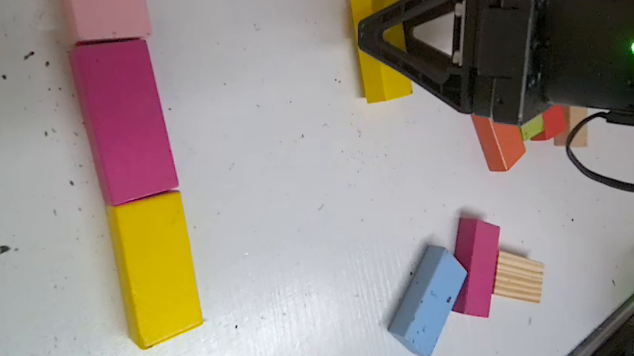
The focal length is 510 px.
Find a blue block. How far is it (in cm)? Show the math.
Pixel: (438, 280)
Edge pixels: (407, 347), (451, 254)
Size in the image = sqrt((451 - 407)^2 + (347 - 254)^2) = 103 px
Physical size ≈ 6.0 cm
Depth = focal length * physical size / size in the image = 510 * 6.0 / 103 = 29.7 cm
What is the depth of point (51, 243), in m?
0.203
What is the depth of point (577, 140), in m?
0.444
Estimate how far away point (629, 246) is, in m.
0.511
